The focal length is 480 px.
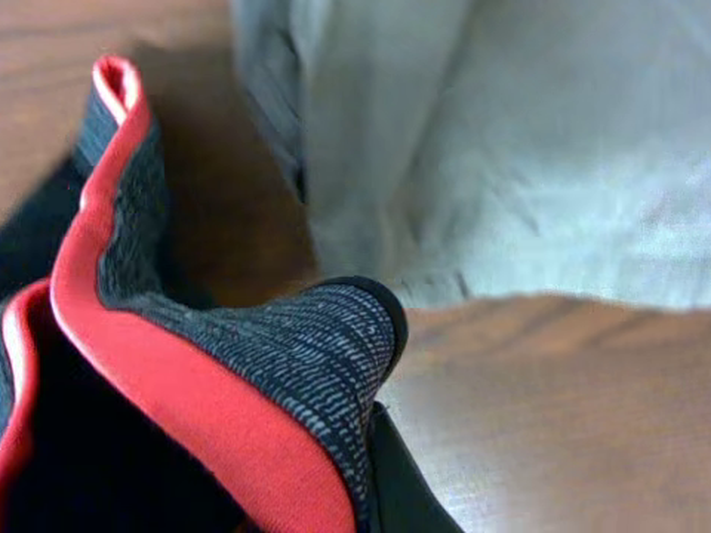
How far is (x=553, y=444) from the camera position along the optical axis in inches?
10.53

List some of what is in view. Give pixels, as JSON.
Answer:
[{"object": "waistband", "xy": [282, 400]}]

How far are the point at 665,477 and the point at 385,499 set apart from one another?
270 millimetres

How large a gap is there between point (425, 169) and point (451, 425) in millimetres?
152

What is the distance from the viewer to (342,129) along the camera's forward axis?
19.1 centimetres

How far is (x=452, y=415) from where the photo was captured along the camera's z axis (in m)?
0.272

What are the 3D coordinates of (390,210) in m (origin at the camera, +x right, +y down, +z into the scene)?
(0.014, -0.022, 0.191)

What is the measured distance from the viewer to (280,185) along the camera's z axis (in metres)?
0.272

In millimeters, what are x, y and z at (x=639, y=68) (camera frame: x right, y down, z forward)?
(109, -76, 185)

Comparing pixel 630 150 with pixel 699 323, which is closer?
pixel 630 150

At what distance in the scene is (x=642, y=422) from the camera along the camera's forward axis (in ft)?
0.859

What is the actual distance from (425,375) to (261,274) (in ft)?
0.360

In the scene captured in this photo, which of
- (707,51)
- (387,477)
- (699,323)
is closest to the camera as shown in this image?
(387,477)

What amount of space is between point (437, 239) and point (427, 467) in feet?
0.466

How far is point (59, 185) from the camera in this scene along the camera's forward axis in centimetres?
27.7

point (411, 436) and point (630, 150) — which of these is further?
point (411, 436)

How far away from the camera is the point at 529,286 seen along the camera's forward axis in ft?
0.768

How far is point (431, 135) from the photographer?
0.635 feet
